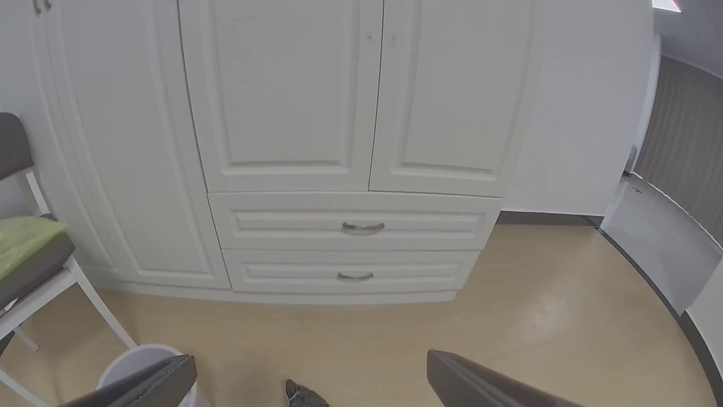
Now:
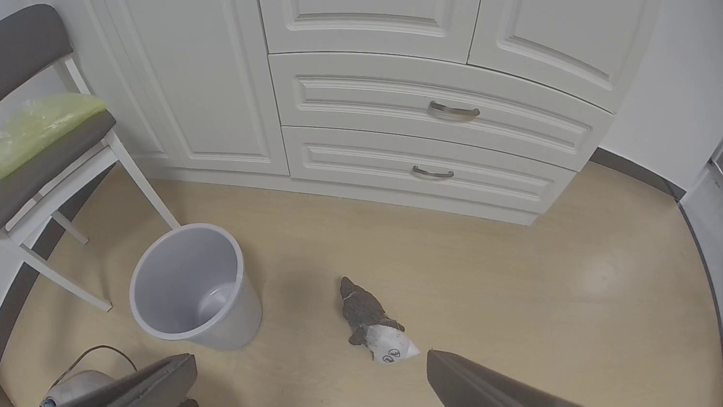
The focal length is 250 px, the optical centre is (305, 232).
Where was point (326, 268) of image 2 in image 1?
[271, 372]
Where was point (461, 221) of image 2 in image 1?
[389, 310]
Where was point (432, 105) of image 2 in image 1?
[344, 225]
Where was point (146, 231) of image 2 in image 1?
[97, 342]
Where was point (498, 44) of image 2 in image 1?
[391, 172]
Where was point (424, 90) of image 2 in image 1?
[337, 215]
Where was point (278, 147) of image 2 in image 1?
[220, 266]
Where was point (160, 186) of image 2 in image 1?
[109, 296]
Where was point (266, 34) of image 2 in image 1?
[205, 176]
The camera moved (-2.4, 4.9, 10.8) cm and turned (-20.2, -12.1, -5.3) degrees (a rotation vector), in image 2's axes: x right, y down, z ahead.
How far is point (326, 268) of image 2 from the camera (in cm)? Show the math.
In image 1: (271, 372)
Lens distortion: too large to triangulate
Depth by eye: about 66.6 cm
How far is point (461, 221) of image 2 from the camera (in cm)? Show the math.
In image 1: (389, 310)
Lens distortion: too large to triangulate
Depth by eye: about 70.6 cm
